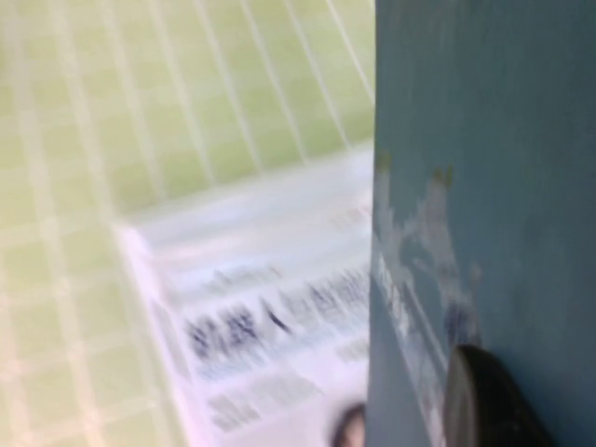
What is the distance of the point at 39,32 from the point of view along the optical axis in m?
0.463

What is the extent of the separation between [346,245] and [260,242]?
5.9 cm

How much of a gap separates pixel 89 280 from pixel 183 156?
0.392 feet

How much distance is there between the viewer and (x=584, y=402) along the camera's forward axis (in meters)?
0.075

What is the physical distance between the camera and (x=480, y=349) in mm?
110

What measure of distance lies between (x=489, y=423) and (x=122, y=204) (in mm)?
375

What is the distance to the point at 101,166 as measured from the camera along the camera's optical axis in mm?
430

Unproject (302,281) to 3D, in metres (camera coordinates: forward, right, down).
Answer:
(0.355, 0.007, 0.033)

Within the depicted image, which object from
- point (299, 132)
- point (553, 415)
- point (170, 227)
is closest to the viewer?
point (553, 415)

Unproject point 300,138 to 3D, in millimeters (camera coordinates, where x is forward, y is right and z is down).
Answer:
(469, 8, -77)

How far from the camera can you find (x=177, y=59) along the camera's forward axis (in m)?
0.475

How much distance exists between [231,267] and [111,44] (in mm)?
241

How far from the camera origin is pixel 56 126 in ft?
1.431

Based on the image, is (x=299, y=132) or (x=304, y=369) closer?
(x=304, y=369)

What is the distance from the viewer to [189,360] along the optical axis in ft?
1.053

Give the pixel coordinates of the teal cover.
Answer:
(484, 186)

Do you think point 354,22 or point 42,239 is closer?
point 42,239

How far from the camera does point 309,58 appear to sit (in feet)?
1.651
